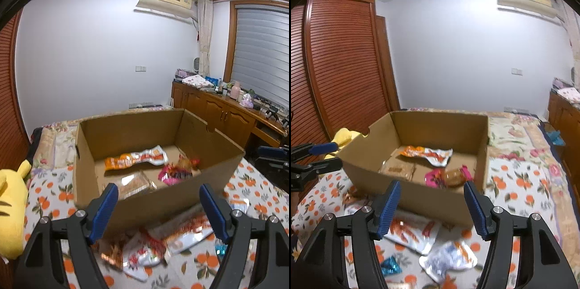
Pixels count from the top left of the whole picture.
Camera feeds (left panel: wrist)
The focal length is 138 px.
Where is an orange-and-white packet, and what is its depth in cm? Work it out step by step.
Pixel: (136, 158)
Opposite edges: (104, 164), (166, 154)
Size in pixels = √((166 - 104)² + (164 - 154)²) = 63 px
Real size ≈ 17.0 cm
Depth = focal length × real size / size in pixels = 138 × 17.0 / 63 = 37.2 cm
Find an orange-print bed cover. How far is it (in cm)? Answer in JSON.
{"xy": [48, 197], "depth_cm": 23.5}
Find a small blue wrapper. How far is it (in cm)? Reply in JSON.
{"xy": [221, 249], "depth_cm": 18.9}
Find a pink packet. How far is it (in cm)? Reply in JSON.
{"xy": [174, 173], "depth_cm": 34.0}
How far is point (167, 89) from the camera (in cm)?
225.7
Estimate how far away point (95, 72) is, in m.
1.550
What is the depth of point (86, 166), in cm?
24.2
